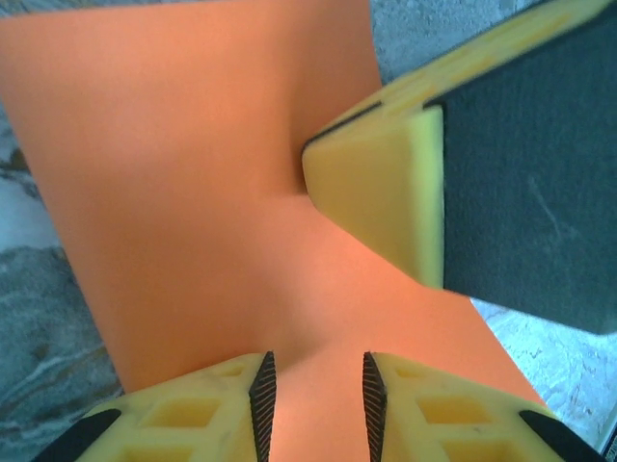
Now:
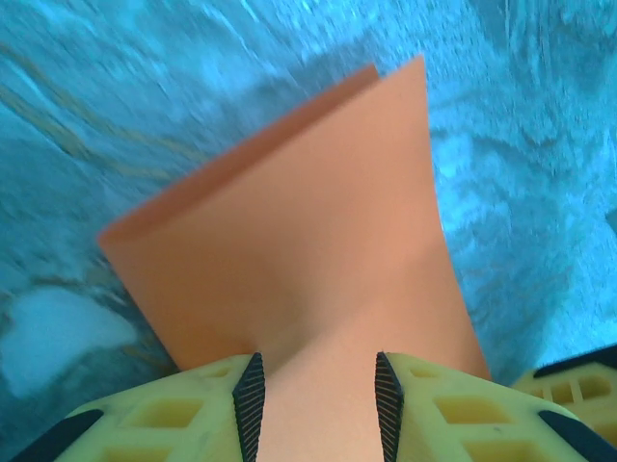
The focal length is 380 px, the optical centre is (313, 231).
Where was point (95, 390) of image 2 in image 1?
[17, 296]
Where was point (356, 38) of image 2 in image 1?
out of view
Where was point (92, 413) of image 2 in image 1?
on the gripper
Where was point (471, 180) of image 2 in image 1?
hidden
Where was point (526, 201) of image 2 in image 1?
hidden
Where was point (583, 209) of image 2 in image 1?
hidden
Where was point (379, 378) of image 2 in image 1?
on the gripper
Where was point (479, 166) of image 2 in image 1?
hidden
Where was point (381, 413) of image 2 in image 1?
on the gripper
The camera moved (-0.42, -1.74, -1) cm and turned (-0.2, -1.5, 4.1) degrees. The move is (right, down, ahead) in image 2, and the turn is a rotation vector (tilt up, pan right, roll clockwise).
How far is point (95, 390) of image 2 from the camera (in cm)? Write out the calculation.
Match in image 1: (17, 296)
Lens distortion: small
Without the rotation = (17, 296) rotated by (0.2, 1.5, -4.1) degrees = (38, 314)
Shift in y = 314 - 390 = -76 px
Pixels from centre = 314 - 231 = 83 px
Depth = (focal length * move down - pixels from centre * move ahead) / shift = (380 * (-1.74) - 83 * (-1)) / (-76) = (-661.2 - (-83)) / (-76) = -578.2 / (-76) = 7.6 cm
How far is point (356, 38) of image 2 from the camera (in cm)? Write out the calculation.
Match in image 1: out of view, so can't triangulate
Depth by eye: about 10.9 cm
